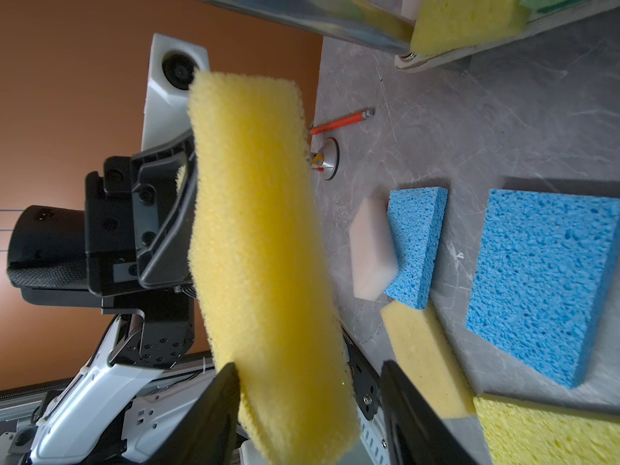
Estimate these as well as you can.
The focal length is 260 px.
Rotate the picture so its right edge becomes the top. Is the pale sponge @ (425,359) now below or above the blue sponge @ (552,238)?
below
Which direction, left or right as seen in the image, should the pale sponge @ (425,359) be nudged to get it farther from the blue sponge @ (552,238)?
left
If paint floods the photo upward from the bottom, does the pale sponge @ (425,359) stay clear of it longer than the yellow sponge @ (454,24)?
no
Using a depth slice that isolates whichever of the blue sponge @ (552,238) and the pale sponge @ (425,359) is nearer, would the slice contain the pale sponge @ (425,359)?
no
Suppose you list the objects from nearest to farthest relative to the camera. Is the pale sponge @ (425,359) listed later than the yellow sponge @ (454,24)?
yes
